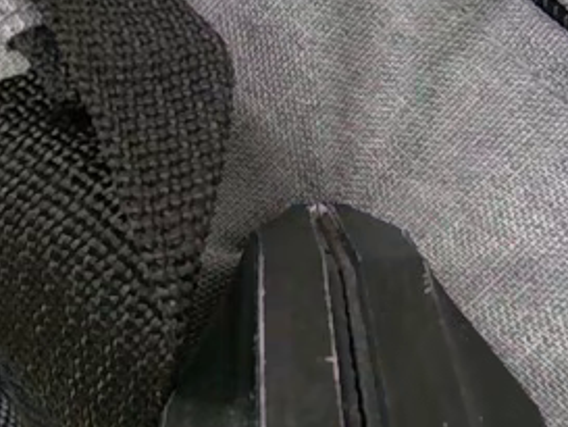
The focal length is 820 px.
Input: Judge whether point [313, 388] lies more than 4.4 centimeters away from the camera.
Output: yes
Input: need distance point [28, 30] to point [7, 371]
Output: roughly 3.7 centimeters
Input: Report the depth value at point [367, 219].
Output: roughly 8.2 centimeters
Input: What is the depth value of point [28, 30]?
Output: roughly 8.5 centimeters
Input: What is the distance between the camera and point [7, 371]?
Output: roughly 8.8 centimeters
